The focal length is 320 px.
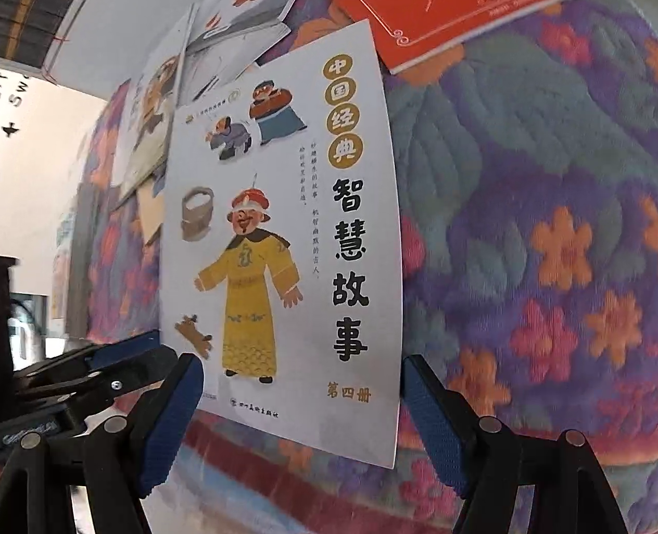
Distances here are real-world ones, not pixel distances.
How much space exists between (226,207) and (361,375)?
0.124 meters

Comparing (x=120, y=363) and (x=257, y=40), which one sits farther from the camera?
(x=257, y=40)

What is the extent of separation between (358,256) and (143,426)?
106 millimetres

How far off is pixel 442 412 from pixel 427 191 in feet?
0.281

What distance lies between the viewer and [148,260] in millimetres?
243

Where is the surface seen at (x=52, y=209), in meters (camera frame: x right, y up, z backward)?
(-1.427, 0.318, -1.188)

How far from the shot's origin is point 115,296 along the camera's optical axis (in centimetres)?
28.3

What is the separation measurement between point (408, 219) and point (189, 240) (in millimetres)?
144

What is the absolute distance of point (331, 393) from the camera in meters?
0.139

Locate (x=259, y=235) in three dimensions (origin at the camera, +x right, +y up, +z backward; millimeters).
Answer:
(-37, 17, -169)

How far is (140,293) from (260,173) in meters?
0.167

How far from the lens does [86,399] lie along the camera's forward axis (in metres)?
0.113

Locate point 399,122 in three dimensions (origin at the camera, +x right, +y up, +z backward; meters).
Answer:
(0.034, 0.067, -0.136)

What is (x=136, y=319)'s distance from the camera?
25.0cm

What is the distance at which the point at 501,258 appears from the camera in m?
0.106

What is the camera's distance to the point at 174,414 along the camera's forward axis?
3.06 inches

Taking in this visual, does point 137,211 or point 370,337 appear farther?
point 137,211

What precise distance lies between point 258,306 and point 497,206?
12.4 centimetres

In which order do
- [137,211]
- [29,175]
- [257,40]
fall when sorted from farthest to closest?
1. [29,175]
2. [137,211]
3. [257,40]

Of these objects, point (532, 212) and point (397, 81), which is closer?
point (532, 212)

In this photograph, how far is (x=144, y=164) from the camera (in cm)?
25.0

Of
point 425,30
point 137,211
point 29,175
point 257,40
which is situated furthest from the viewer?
point 29,175

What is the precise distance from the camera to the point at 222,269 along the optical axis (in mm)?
181
